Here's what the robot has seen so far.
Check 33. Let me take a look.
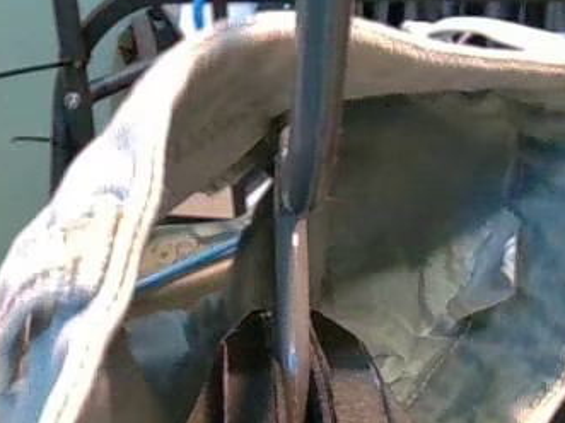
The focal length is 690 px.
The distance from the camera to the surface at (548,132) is 0.14 meters.
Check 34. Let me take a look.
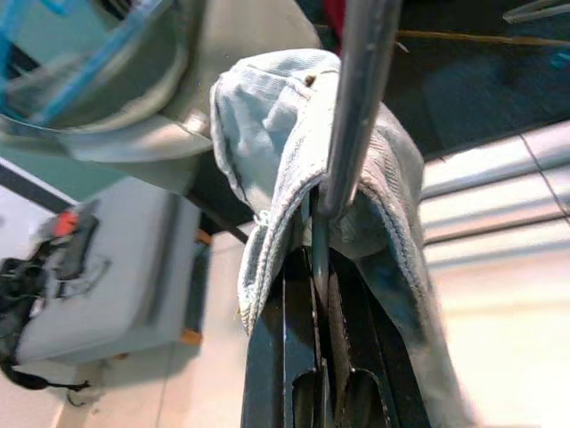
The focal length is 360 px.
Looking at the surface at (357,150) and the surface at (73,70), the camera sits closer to the surface at (357,150).
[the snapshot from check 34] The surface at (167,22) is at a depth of 0.39 meters.
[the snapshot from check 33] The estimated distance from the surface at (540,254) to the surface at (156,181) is 0.09 meters.
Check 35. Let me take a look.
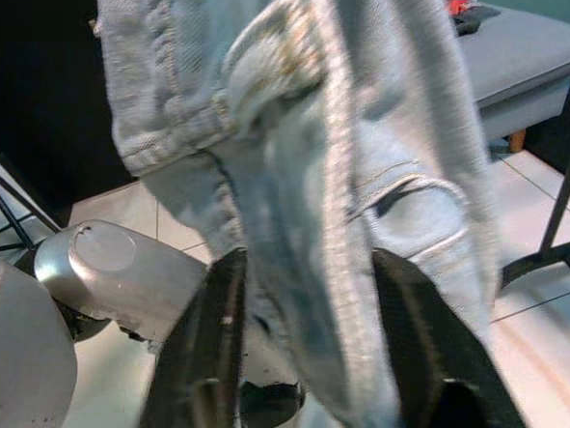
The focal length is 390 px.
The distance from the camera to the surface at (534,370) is 0.78 meters.
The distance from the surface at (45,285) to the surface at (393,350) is 0.29 meters.
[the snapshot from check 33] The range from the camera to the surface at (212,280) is 0.14 meters.
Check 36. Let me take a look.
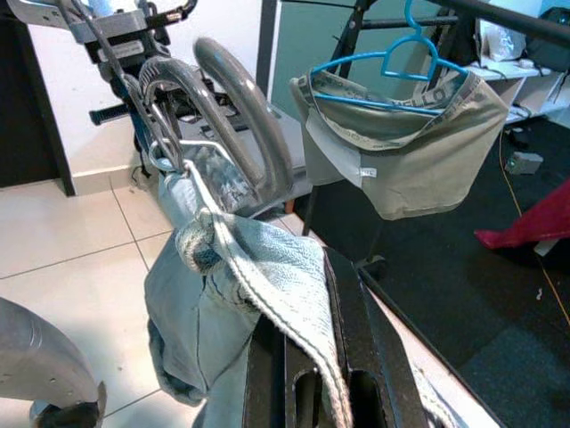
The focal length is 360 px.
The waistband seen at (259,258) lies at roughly 0.09 meters from the camera.
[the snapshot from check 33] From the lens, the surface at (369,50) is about 0.10 meters away.
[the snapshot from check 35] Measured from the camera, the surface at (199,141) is 0.15 meters away.
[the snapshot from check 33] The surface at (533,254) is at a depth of 0.14 meters.
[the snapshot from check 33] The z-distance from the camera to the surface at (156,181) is 0.09 meters.
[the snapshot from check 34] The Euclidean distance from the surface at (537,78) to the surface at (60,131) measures 0.99 meters.
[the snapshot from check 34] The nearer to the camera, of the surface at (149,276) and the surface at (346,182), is the surface at (346,182).
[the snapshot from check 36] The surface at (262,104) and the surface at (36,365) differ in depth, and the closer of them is the surface at (262,104).
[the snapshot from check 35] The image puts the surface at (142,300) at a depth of 0.32 meters.
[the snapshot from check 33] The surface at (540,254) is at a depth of 0.14 meters.
